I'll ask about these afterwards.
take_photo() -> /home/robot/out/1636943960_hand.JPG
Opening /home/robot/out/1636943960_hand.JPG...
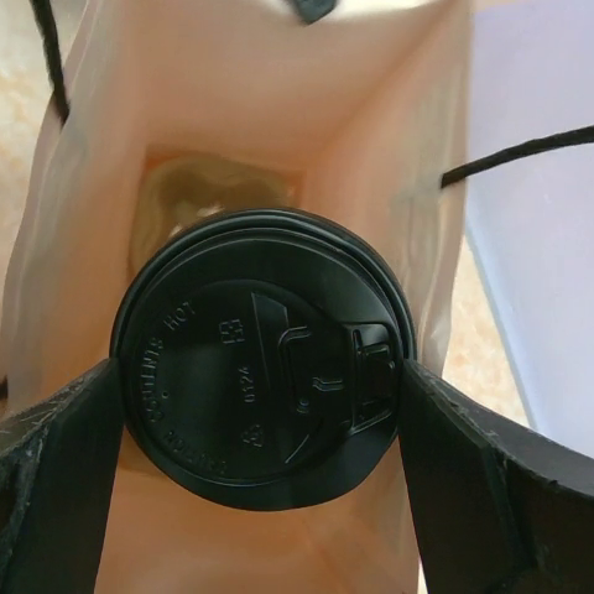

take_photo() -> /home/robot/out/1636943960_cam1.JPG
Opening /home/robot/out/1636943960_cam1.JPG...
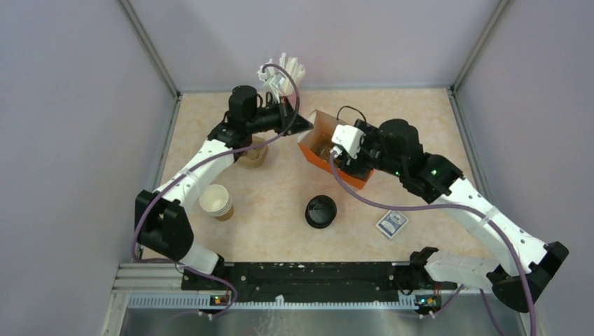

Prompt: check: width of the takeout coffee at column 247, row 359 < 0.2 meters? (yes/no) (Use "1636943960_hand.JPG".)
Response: Yes

